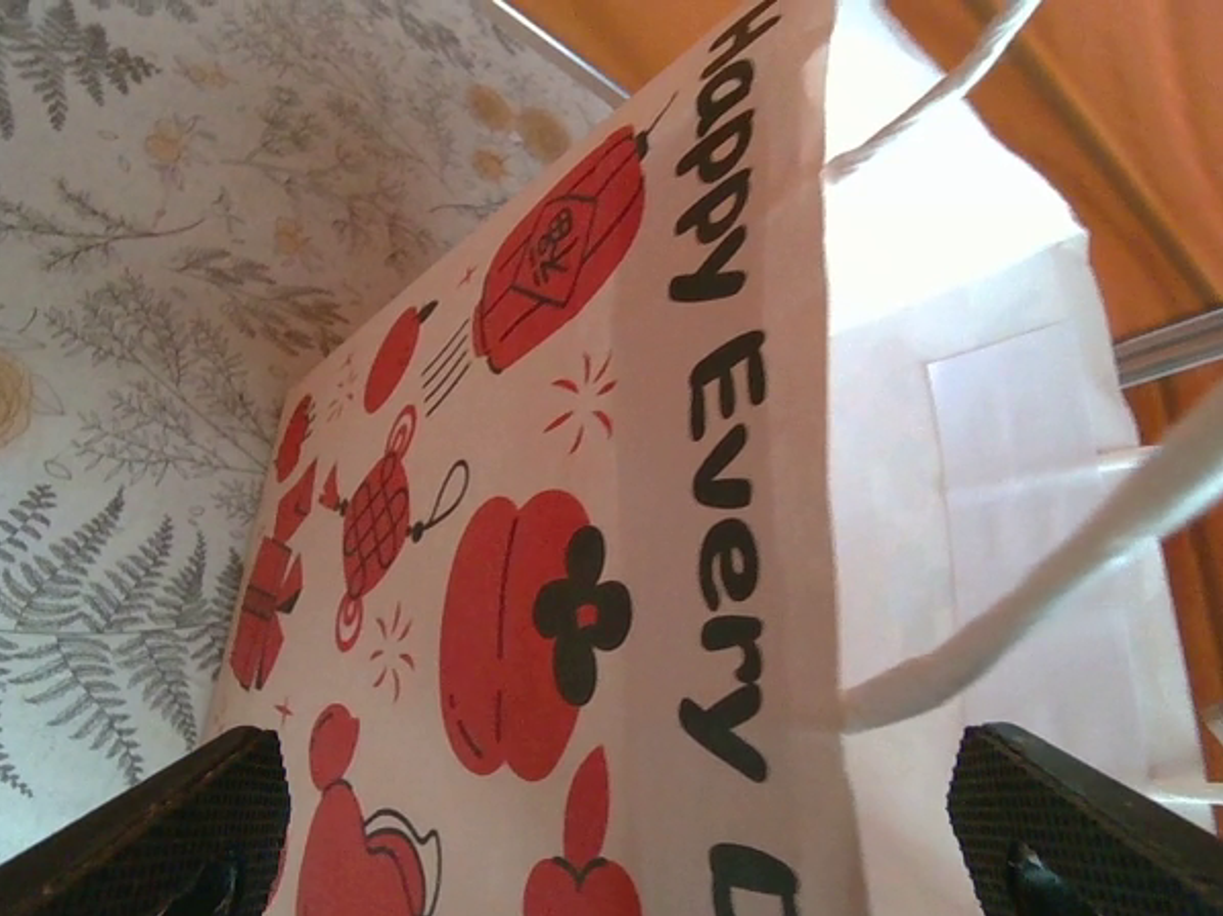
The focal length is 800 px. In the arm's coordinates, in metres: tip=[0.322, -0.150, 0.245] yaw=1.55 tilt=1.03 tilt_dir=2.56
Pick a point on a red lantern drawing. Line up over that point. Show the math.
Red lantern drawing: at (375, 526)
Spot straight below the gripper: (146, 775)
Error right in the image ~ 0.017 m
Error up in the image ~ 0.062 m
Image right, in the arm's axes = (cos(yaw), sin(yaw)) = (cos(1.55), sin(1.55)) = (0.021, 1.000)
Image up, in the arm's axes = (-sin(yaw), cos(yaw)) = (-1.000, 0.021)
Move = error right * image right + error up * image up = 0.017 * (0.021, 1.000) + 0.062 * (-1.000, 0.021) = (-0.062, 0.018) m
Target = tip + move = (0.322, -0.150) + (-0.062, 0.018) = (0.260, -0.132) m
Length of the move = sqrt((-0.062)**2 + 0.018**2) = 0.065 m
Lined up to begin with (within 0.02 m)? 0.065 >= 0.02, so no
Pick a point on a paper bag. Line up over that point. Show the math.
Paper bag: at (534, 645)
Spot straight below the gripper: (146, 775)
Error right in the image ~ 0.018 m
Error up in the image ~ 0.022 m
Image right, in the arm's axes = (cos(yaw), sin(yaw)) = (cos(1.55), sin(1.55)) = (0.021, 1.000)
Image up, in the arm's axes = (-sin(yaw), cos(yaw)) = (-1.000, 0.021)
Move = error right * image right + error up * image up = 0.018 * (0.021, 1.000) + 0.022 * (-1.000, 0.021) = (-0.022, 0.018) m
Target = tip + move = (0.322, -0.150) + (-0.022, 0.018) = (0.300, -0.132) m
Length of the move = sqrt((-0.022)**2 + 0.018**2) = 0.028 m
Lined up to begin with (within 0.02 m)? 0.028 >= 0.02, so no
